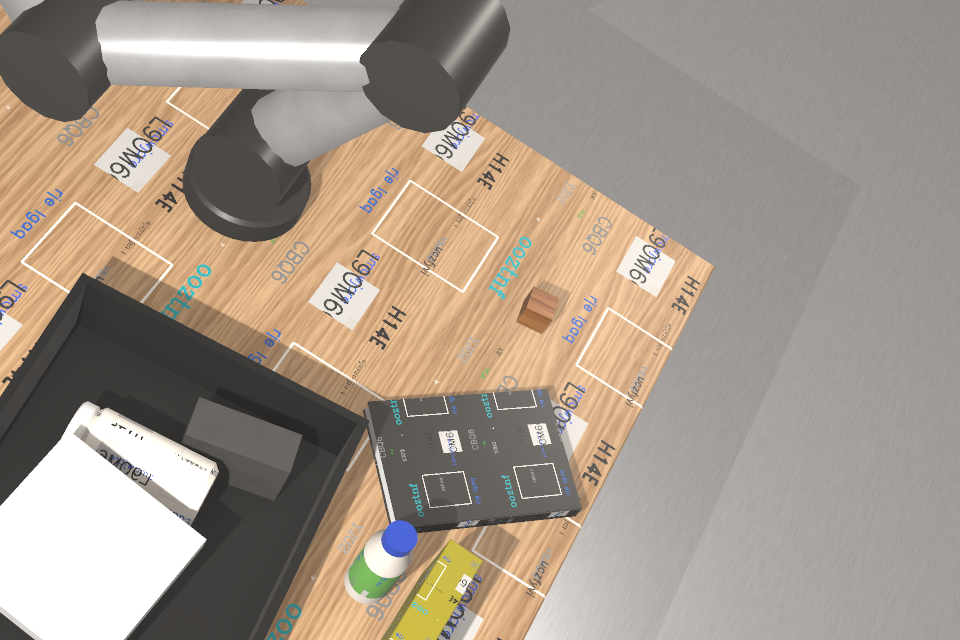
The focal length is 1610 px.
Operator: Roughly how far is the book at (471,460) from the bottle at (381,562) in the actual scene? (Unit: metres) Number only.
Robot: 0.20
Operator: Is the bottle at (381,562) less than 0.8 meters from the camera?
Robot: No
Operator: What's the distance between the block at (538,310) and the surface at (243,32)? (Unit: metres) Number only.
Robot: 0.47
Operator: How far away does the book at (471,460) sit from the point where this was shot? (Unit: metres) Number only.
Robot: 1.60
Operator: The surface at (576,43) or the surface at (118,354): which one is farther away from the camera?
Robot: surface at (576,43)
